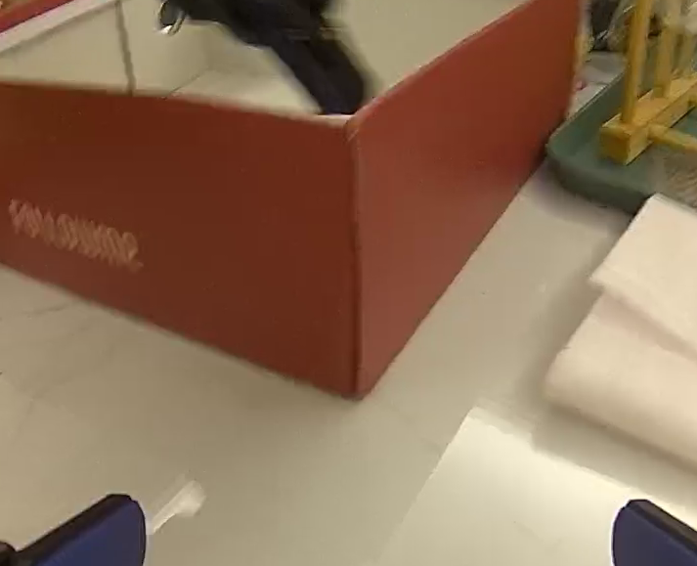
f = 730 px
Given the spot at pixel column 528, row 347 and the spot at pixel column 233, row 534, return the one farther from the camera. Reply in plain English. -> The spot at pixel column 528, row 347 is the more distant one.
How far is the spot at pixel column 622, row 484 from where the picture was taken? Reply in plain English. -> 0.221 m, roughly.
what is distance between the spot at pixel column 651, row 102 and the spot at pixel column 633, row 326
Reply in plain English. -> Just about 0.224 m.
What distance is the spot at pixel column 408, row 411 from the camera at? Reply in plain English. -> Roughly 0.255 m from the viewpoint.
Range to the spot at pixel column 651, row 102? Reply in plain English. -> It's 0.413 m away.
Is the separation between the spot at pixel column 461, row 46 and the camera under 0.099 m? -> no
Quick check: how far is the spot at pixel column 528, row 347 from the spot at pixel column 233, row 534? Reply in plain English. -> They're about 0.133 m apart.
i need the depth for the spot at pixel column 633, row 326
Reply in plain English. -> The camera is 0.248 m from the spot at pixel column 633, row 326.
